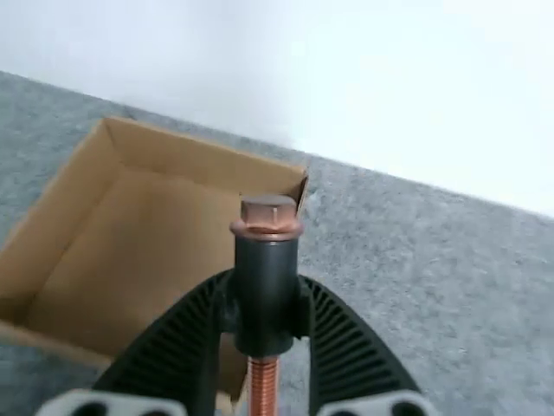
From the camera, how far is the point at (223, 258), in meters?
~0.288m
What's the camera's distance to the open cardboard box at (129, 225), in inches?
~11.7in
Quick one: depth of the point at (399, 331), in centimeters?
~26.9cm
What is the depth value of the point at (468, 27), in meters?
~0.230m
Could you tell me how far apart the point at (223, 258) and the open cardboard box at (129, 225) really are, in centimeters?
~7.7cm
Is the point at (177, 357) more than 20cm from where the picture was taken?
nope
